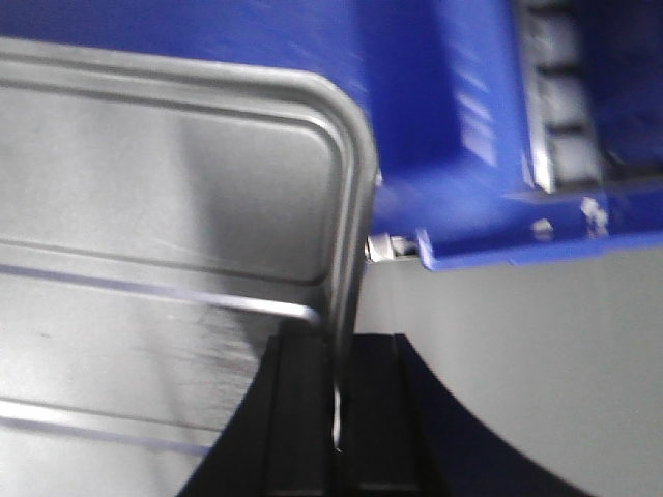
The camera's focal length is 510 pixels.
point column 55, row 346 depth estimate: 11.8 centimeters
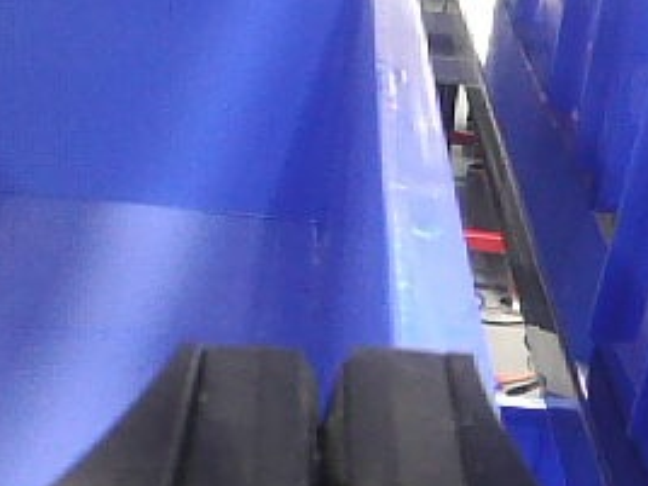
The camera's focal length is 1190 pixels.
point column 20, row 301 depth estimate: 52.9 centimeters
